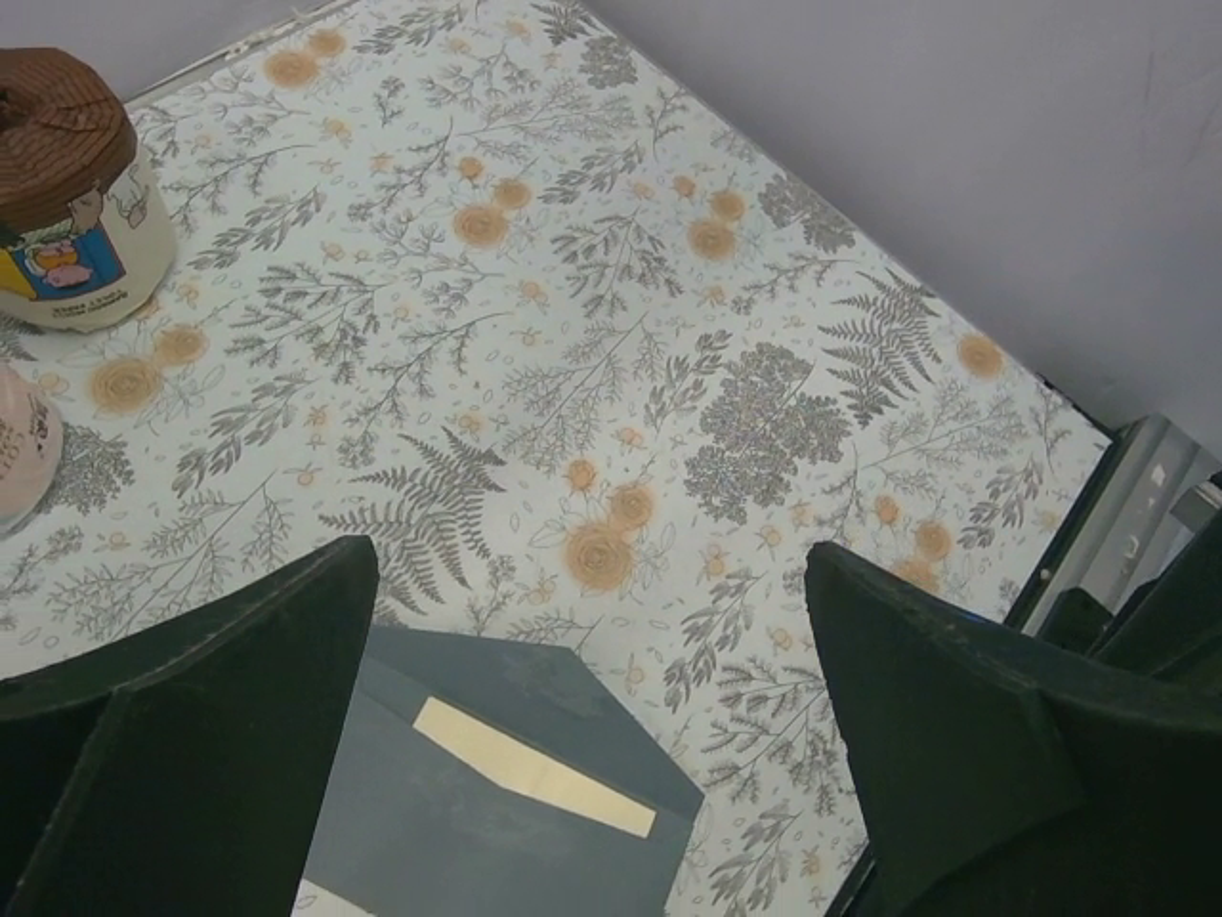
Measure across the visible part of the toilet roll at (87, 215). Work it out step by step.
Actual size ~ 14.8 cm
Opposite edges: (87, 67), (87, 329)
Size in the image = 329 - 67 = 262 px
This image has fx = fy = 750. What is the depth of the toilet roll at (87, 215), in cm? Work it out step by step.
Distance from the camera = focal length * actual size / size in the image = 750 * 14.8 / 262 = 42.4 cm
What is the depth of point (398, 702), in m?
0.42
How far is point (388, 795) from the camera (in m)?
0.40
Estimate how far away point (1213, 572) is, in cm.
11.0
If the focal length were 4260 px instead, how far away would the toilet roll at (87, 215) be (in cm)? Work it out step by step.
Distance from the camera = focal length * actual size / size in the image = 4260 * 14.8 / 262 = 240.6 cm
